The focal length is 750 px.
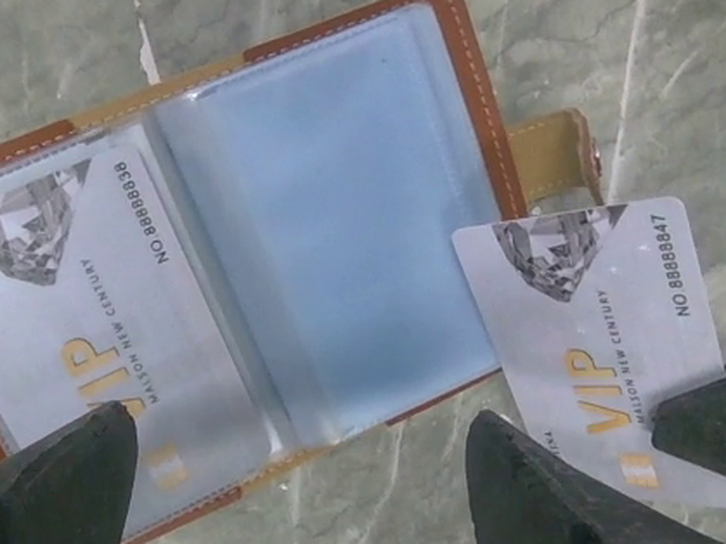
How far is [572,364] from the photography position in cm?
18.5

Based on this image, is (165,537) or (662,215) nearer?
(662,215)

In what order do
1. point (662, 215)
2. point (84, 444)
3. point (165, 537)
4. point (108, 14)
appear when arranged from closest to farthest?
point (84, 444), point (662, 215), point (108, 14), point (165, 537)

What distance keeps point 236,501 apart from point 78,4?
5.15 inches

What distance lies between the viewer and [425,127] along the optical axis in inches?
7.42

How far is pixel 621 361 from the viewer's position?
176 millimetres

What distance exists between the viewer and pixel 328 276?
0.186 metres

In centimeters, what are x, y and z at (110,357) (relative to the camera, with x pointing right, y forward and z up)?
(-6.0, 17.4, -2.0)

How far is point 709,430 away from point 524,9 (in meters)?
0.118

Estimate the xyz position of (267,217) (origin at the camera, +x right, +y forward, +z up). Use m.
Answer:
(-0.023, 0.180, 0.013)

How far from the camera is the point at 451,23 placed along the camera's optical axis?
0.634 feet

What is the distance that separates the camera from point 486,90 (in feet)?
0.648

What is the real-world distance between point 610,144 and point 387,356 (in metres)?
0.092

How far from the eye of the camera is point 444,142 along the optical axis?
0.191 m

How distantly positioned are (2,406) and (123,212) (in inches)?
2.08

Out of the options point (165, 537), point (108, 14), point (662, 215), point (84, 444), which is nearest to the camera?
point (84, 444)

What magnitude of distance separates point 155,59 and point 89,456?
0.102 meters

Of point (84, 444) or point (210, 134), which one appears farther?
point (210, 134)

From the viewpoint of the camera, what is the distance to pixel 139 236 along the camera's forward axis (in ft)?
0.568

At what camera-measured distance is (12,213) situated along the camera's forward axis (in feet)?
0.536

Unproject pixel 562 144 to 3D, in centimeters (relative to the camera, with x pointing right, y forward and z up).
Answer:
(5.3, 20.5, 3.4)

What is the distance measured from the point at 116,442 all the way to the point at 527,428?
0.381ft
